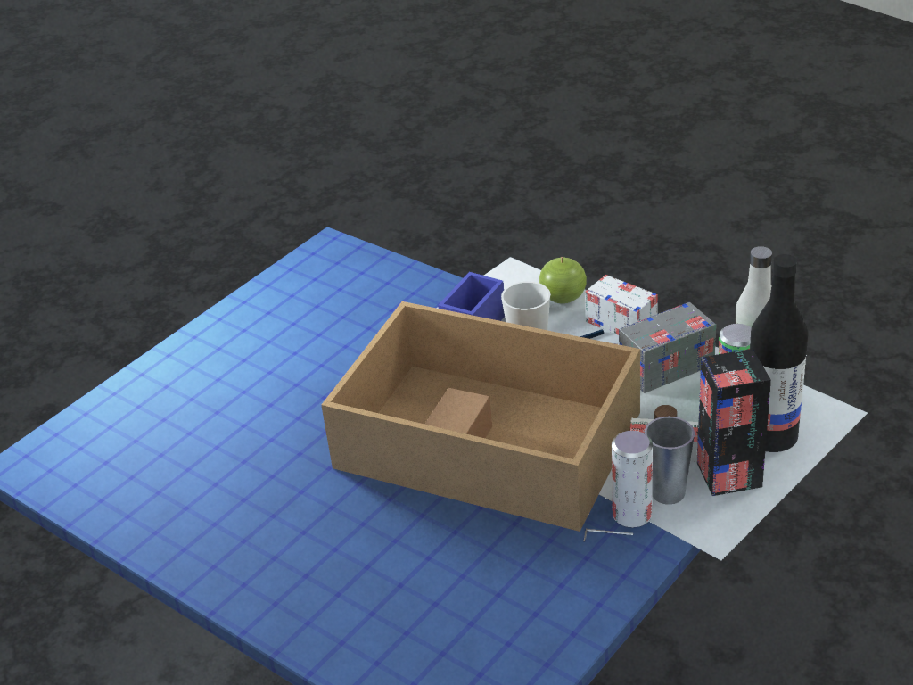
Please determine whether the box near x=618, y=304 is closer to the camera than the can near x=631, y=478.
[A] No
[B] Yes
A
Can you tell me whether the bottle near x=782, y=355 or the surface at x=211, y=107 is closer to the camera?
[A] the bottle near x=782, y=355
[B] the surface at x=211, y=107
A
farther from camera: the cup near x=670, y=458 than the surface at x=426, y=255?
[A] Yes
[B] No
B
